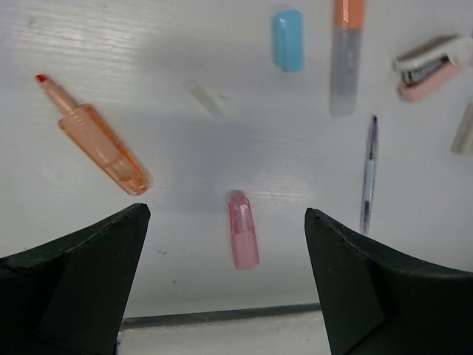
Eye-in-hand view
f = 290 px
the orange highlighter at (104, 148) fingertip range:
5 in
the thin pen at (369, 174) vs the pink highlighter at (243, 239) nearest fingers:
The pink highlighter
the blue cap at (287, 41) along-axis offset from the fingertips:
6 in
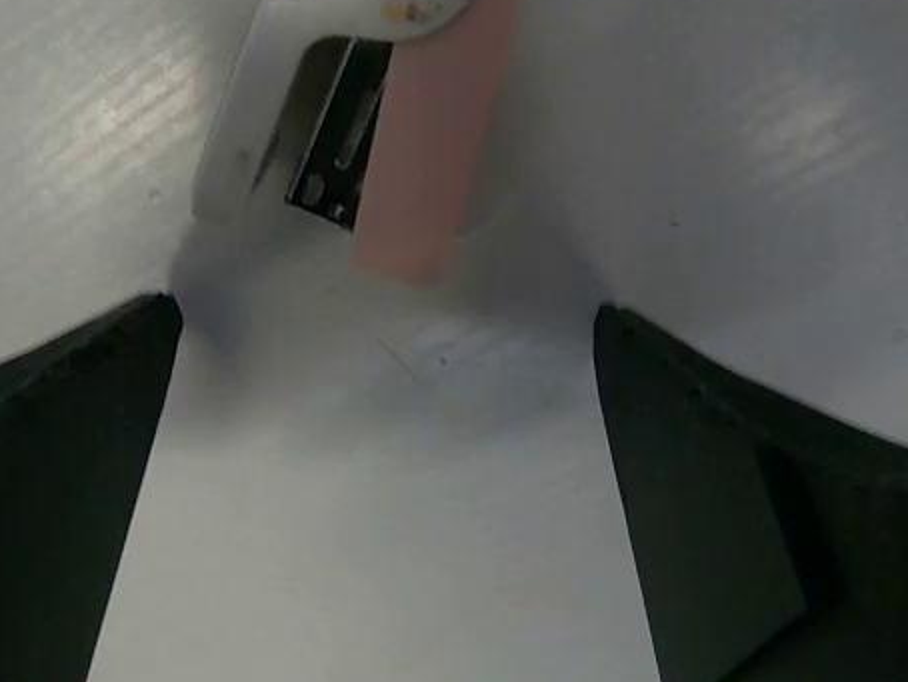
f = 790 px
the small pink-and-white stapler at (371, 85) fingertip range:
2 in
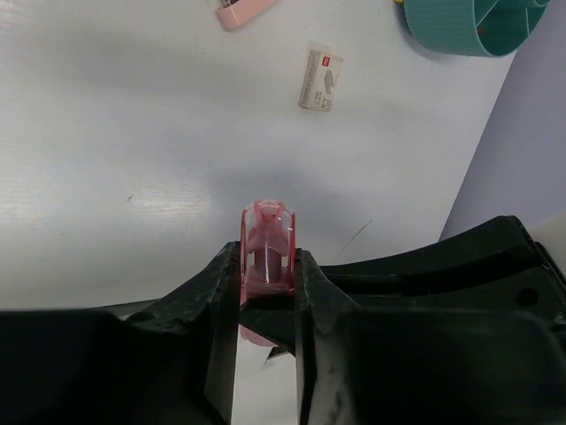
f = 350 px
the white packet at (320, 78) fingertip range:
10 in
